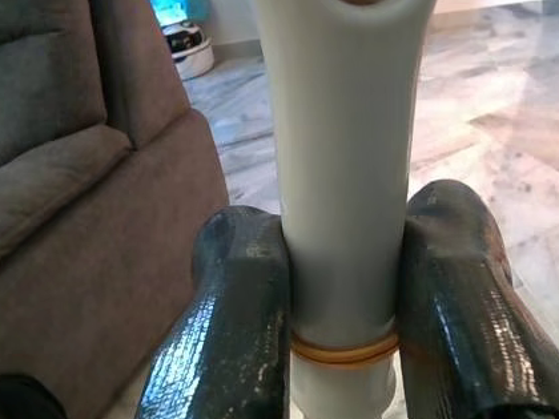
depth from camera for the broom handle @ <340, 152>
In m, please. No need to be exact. Estimated at 0.07 meters.
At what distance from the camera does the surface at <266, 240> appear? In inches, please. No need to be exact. The surface at <266, 240> sits about 3 inches away.
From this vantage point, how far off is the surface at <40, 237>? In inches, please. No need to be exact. That's 34 inches.
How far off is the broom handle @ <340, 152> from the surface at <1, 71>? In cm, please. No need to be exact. Just about 102 centimeters.
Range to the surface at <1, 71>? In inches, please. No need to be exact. It's 37 inches away.
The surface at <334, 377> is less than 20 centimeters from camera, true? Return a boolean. true
